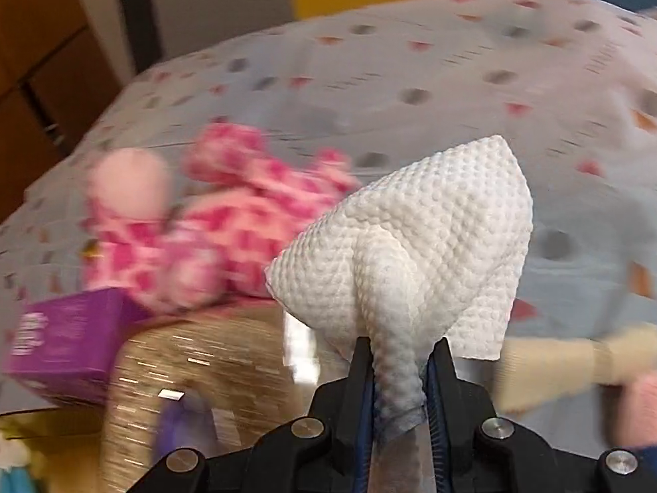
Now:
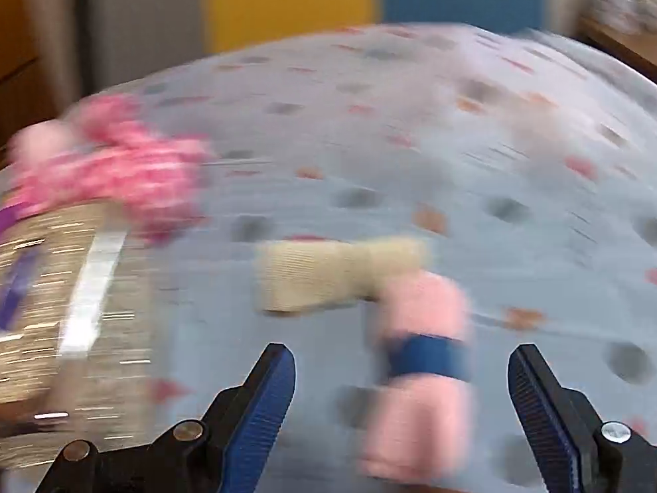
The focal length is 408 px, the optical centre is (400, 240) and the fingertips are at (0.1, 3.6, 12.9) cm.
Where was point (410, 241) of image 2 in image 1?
[650, 334]
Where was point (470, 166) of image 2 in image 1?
out of view
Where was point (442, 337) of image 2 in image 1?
out of view
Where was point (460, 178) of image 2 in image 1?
out of view
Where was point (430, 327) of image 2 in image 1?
out of view
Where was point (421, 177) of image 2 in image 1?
[623, 225]
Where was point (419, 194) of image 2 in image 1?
[621, 246]
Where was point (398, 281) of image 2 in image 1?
[642, 383]
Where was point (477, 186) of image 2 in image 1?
out of view
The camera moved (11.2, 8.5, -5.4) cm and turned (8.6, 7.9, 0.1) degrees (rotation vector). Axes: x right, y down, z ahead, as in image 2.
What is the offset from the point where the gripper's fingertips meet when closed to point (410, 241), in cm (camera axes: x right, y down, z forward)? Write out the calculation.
Same point in image 1: (650, 334)
Lens distortion: too large to triangulate
Estimated depth ≈ 26.1 cm
Right of the camera = (x - centre x) * depth / focal length = (410 - 400) * 26.1 / 408 = 0.6 cm
Down from the camera = (y - centre y) * depth / focal length = (241 - 240) * 26.1 / 408 = 0.1 cm
Offset = (right, down, depth) - fingertips = (0.6, 0.1, 26.1) - (0.1, 3.6, 12.9) = (0.5, -3.5, 13.2) cm
Between the fingers? no
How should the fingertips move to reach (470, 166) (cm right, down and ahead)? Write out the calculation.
Same point in image 1: out of view, so can't triangulate
Estimated depth ≈ 36.6 cm
Right of the camera ≈ 6.4 cm
Down from the camera ≈ -6.8 cm
Offset = (right, down, depth) - fingertips = (6.4, -6.8, 36.6) - (0.1, 3.6, 12.9) = (6.3, -10.4, 23.7) cm
Between the fingers? no
